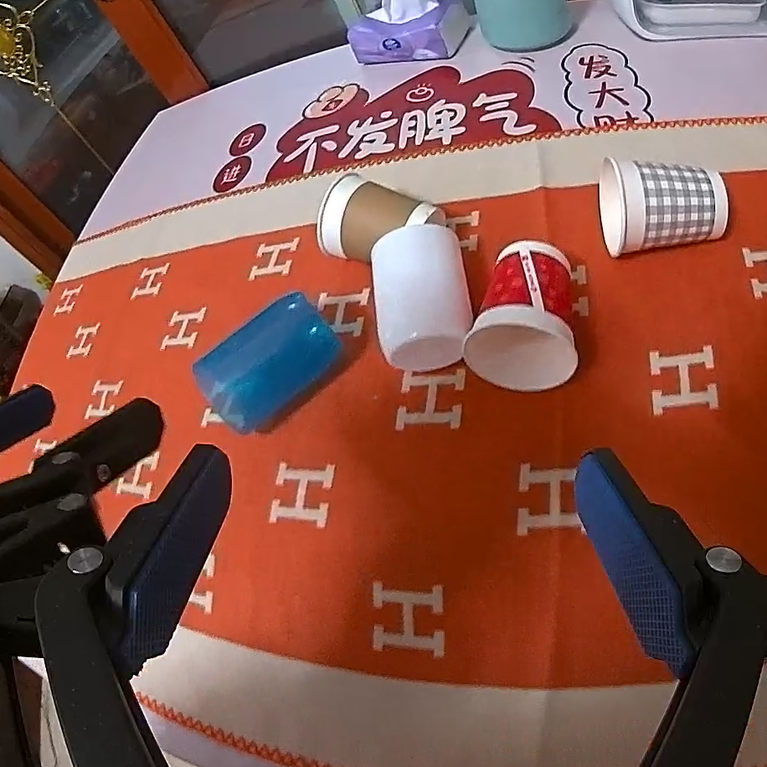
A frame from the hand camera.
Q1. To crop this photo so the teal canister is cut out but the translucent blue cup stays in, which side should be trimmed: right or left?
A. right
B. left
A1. A

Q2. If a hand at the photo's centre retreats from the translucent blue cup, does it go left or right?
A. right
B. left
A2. A

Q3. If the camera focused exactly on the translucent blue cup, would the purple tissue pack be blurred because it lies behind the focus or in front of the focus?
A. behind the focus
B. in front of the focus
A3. A

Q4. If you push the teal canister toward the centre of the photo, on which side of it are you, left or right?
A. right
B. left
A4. A

